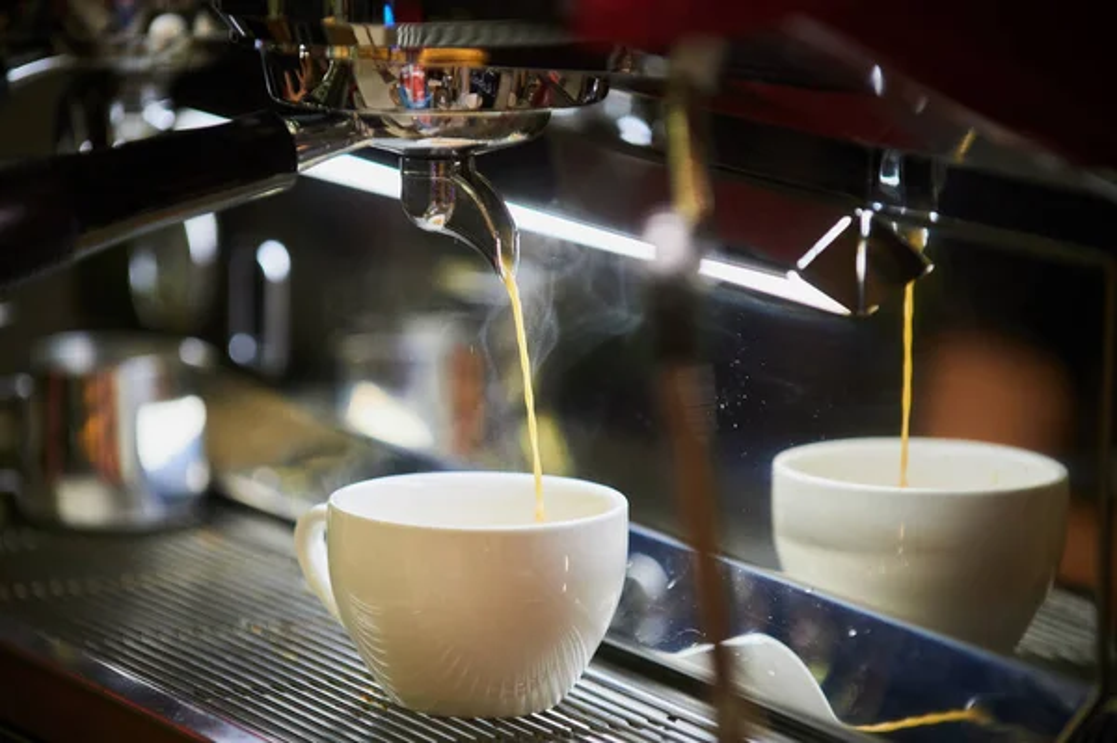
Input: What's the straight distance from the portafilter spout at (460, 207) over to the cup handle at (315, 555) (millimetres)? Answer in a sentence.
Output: The real-world distance between the portafilter spout at (460, 207) and the cup handle at (315, 555) is approximately 111 millimeters.
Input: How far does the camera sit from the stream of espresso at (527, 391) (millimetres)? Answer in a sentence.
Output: From the lens, the stream of espresso at (527, 391) is about 682 millimeters away.
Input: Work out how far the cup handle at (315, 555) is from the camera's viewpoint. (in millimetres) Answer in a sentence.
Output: The z-distance from the camera to the cup handle at (315, 555) is 716 millimeters.
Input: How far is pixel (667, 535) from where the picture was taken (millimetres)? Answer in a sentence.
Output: The depth of pixel (667, 535) is 727 millimeters.
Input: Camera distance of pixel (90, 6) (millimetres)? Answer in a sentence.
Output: Measured from the camera, pixel (90, 6) is 887 millimeters away.
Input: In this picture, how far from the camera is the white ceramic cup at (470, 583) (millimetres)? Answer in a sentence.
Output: Relative to the camera, the white ceramic cup at (470, 583) sits at a depth of 655 millimeters.
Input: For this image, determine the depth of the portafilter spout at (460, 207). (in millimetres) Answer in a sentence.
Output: The distance between the lens and the portafilter spout at (460, 207) is 682 millimeters.
